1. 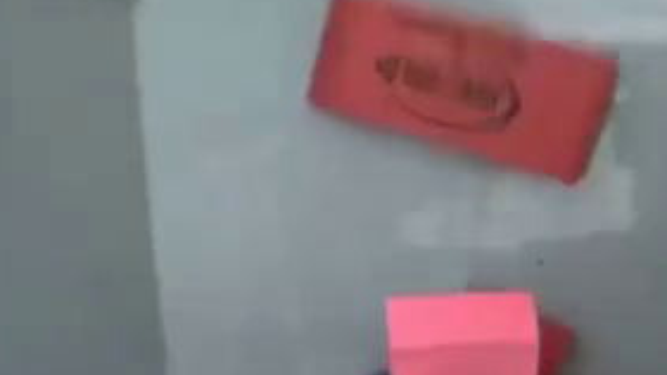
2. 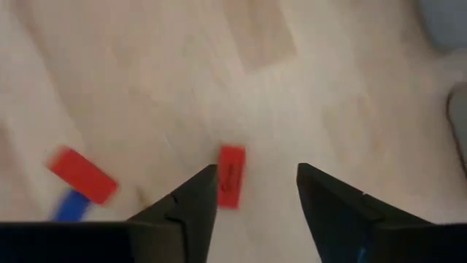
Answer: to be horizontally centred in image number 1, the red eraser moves left.
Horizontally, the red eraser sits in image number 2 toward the left.
